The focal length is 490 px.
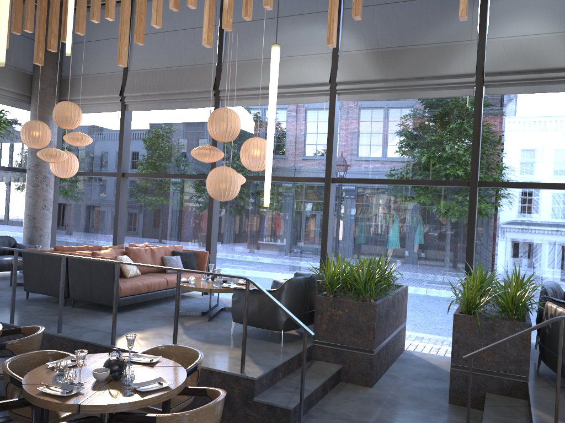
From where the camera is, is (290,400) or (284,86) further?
(284,86)

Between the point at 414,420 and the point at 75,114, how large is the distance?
23.0 feet

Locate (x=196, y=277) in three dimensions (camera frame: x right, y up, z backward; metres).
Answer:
(-1.26, -0.98, -7.18)

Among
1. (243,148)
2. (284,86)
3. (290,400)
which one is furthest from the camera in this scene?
(284,86)

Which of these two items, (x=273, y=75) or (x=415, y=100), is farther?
(x=415, y=100)

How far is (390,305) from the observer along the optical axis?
5.84 m

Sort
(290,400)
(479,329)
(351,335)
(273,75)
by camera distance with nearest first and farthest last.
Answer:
(273,75) → (290,400) → (479,329) → (351,335)

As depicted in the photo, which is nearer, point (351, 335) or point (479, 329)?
point (479, 329)

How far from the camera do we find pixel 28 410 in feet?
11.8

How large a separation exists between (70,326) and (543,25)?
6.90m

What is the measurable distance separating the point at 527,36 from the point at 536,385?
14.4 ft

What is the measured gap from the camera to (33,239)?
370 inches

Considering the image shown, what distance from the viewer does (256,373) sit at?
14.3ft

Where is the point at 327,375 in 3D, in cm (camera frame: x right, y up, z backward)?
(46, -167, -498)

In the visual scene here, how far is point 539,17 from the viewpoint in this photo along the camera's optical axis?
6302mm

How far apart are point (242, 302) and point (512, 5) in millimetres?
5187

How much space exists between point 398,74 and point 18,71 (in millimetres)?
7212

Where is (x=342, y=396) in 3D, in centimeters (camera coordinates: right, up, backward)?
(60, -186, -490)

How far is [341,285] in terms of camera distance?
5.60 metres

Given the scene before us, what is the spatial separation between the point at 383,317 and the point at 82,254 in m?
3.98

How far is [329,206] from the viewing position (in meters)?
7.40

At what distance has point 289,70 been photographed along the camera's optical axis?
25.4ft

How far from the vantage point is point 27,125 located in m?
8.08
